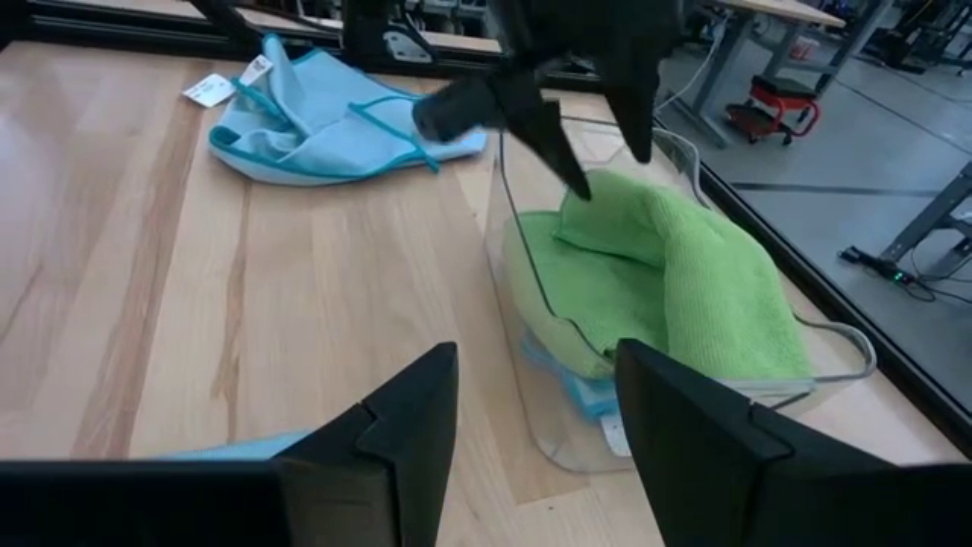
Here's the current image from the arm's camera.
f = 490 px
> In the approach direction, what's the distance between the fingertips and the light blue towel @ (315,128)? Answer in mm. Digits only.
398
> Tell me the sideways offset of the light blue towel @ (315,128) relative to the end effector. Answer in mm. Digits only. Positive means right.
-180
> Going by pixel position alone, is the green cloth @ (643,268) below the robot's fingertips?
no
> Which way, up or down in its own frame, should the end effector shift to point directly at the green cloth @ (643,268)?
down
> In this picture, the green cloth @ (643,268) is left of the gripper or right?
right
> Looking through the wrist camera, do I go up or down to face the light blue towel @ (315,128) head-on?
up
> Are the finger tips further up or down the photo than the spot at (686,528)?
up
